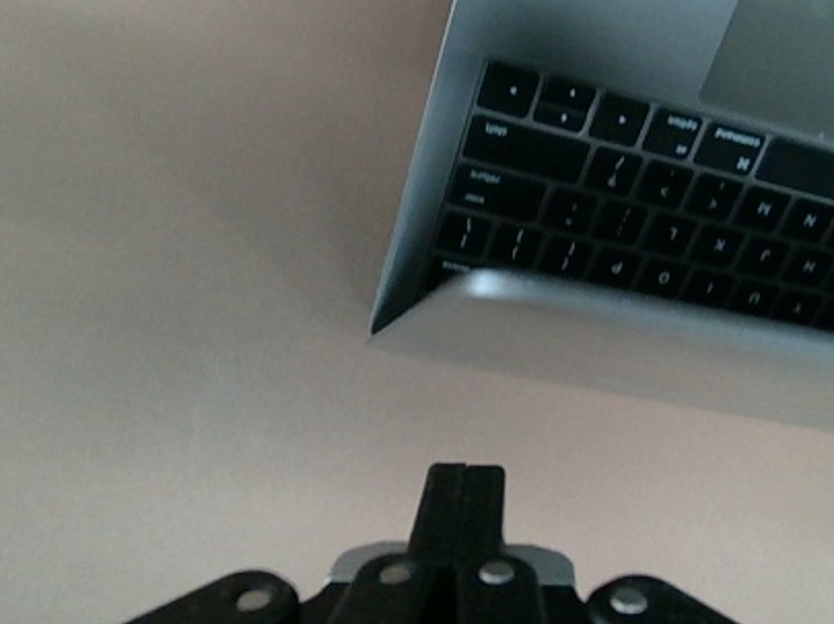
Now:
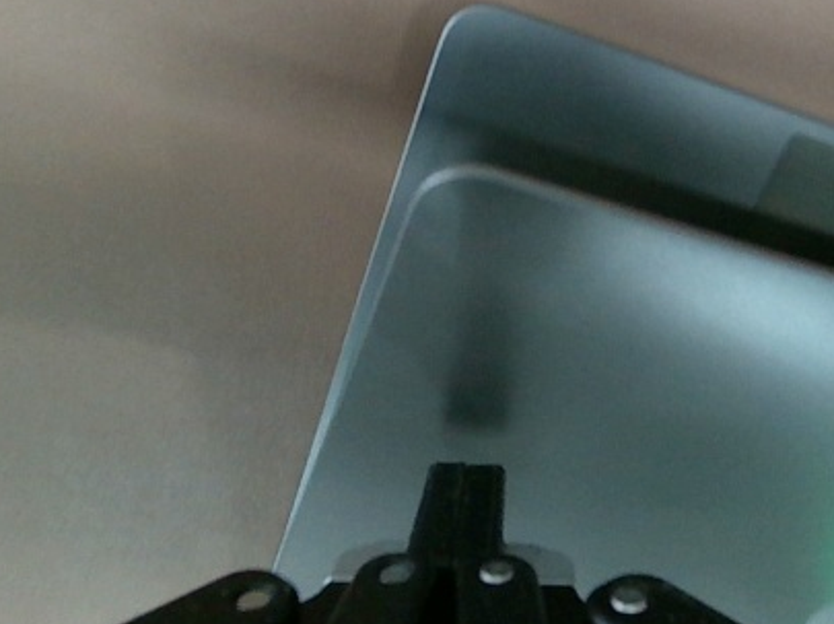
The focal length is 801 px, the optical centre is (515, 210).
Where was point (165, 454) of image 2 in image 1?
[292, 162]
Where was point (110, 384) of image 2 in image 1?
[246, 96]
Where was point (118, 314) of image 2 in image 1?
[253, 29]
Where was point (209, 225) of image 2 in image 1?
out of view
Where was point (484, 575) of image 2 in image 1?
on the gripper
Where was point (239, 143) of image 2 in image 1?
out of view
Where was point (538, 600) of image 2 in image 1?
on the gripper
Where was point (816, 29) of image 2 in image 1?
out of view
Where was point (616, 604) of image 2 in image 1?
on the gripper
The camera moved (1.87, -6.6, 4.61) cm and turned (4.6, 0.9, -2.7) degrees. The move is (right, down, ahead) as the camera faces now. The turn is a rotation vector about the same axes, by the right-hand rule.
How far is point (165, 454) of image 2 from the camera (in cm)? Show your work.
Same point in image 1: (292, 162)
Lens distortion: small
With the camera's turn undone = (292, 162) rotated by (-4.6, -0.9, 2.7) degrees = (280, 216)
Shift in y = 216 - 454 = -238 px
Pixels from centre = 216 - 210 = 6 px
Depth = (focal length × move down - pixels from centre × move ahead) / shift = (801 × (-6.6) - 6 × 4.61) / (-238) = (-5286.6 - 27.66) / (-238) = -5314.26 / (-238) = 22.3 cm
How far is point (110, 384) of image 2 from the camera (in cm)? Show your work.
Same point in image 1: (246, 96)
Lens distortion: small
With the camera's turn undone = (246, 96) rotated by (-4.6, -0.9, 2.7) degrees = (239, 148)
Shift in y = 148 - 384 = -236 px
Pixels from centre = 148 - 210 = -62 px
Depth = (focal length × move down - pixels from centre × move ahead) / shift = (801 × (-6.6) - (-62) × 4.61) / (-236) = (-5286.6 - (-285.82)) / (-236) = -5000.78 / (-236) = 21.2 cm
